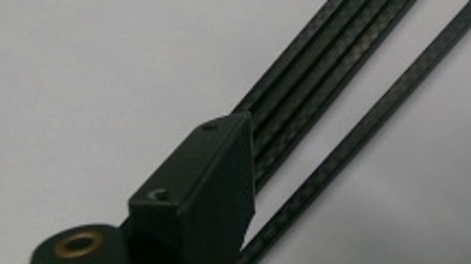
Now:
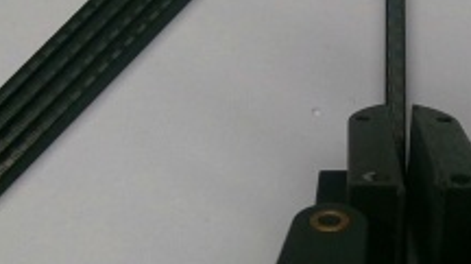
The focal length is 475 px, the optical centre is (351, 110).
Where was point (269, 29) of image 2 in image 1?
[448, 89]
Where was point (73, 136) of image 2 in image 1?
[276, 187]
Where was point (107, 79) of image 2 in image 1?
[303, 134]
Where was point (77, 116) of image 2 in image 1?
[278, 169]
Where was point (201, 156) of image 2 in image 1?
[403, 207]
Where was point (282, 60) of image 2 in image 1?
[465, 117]
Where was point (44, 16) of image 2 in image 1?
[232, 74]
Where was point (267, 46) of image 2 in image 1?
[448, 105]
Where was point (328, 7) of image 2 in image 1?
out of view
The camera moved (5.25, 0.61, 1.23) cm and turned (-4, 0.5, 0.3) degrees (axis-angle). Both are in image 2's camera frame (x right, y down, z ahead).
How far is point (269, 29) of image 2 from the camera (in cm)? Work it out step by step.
Same point in image 1: (448, 89)
Lens distortion: small
Corrected for the turn = (448, 89) rotated by (4, -0.5, -0.3) degrees = (444, 55)
Parallax in x = 444 - 269 = 175 px
Pixels from centre = 444 - 351 = 93 px
Depth = (focal length * move right - pixels from centre * move ahead) / parallax = (475 * 5.25 - 93 * 1.23) / 175 = (2493.75 - 114.39) / 175 = 2379.36 / 175 = 13.6 cm
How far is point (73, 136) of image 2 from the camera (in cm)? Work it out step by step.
Same point in image 1: (276, 187)
Lens distortion: small
Corrected for the turn = (276, 187) rotated by (4, -0.5, -0.3) degrees = (273, 154)
Parallax in x = 273 - 73 = 200 px
Pixels from centre = 273 - 351 = -78 px
Depth = (focal length * move right - pixels from centre * move ahead) / parallax = (475 * 5.25 - (-78) * 1.23) / 200 = (2493.75 - (-95.94)) / 200 = 2589.69 / 200 = 12.9 cm
